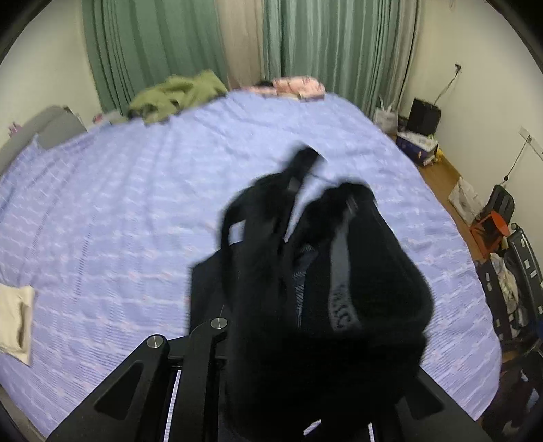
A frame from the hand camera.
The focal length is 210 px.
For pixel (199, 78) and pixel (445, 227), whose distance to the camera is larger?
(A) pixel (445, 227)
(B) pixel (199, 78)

(B)

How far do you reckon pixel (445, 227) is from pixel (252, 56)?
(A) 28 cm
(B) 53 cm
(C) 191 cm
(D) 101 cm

(C)

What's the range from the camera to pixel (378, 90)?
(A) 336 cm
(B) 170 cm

(B)

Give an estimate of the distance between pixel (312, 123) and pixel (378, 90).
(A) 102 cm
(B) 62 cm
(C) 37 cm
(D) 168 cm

(D)

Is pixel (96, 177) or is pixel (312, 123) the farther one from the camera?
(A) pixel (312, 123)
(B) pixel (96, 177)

(A)

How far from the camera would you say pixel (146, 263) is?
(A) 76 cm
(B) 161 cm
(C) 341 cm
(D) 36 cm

(D)

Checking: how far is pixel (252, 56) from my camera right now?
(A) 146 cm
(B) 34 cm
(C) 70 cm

(A)

